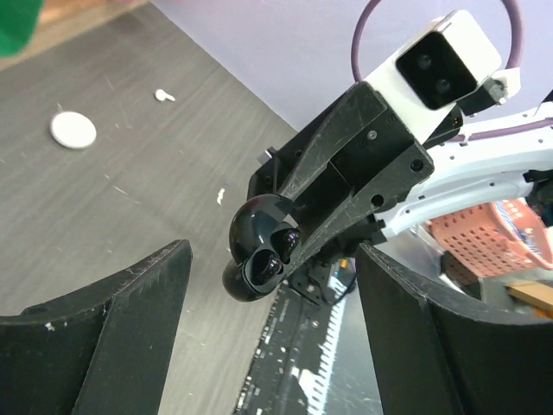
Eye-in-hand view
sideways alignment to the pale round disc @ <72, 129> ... left: 259 millimetres
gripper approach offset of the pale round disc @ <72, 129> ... 265 millimetres
